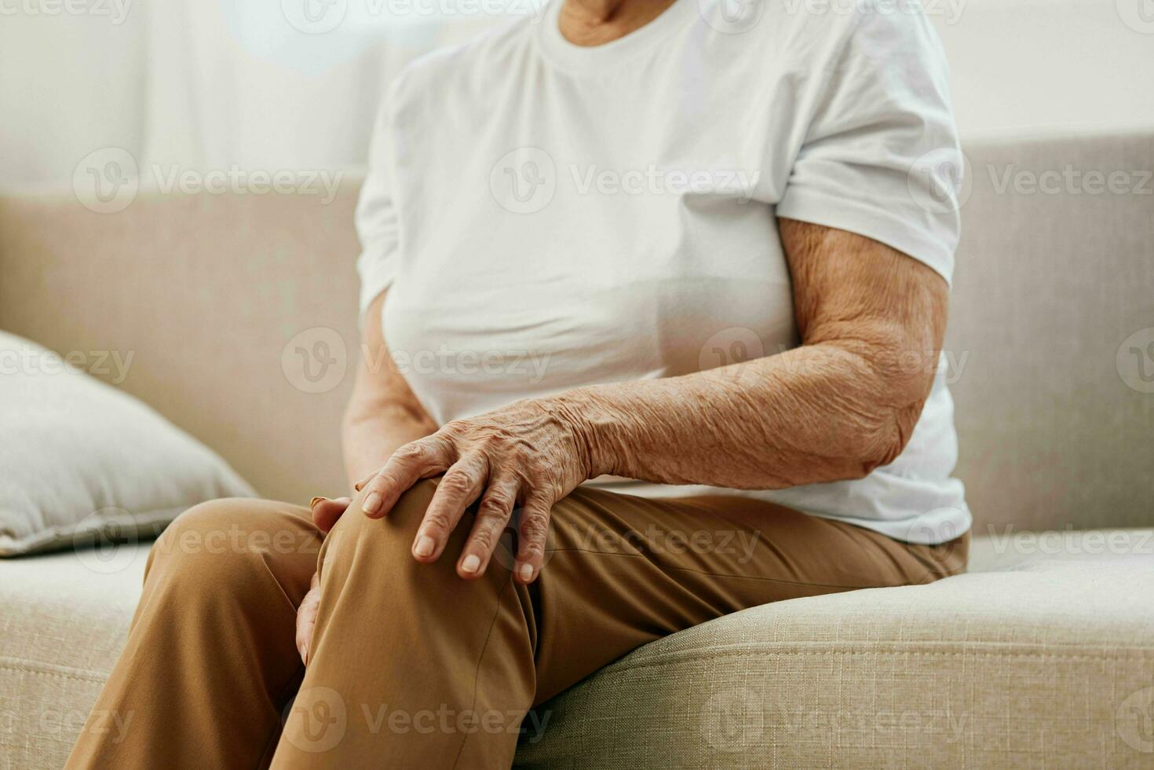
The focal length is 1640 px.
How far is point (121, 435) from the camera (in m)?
1.543
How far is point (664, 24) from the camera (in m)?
1.337
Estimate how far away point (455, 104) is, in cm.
144.7
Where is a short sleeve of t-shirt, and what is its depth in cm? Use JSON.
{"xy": [883, 142], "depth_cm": 120.0}
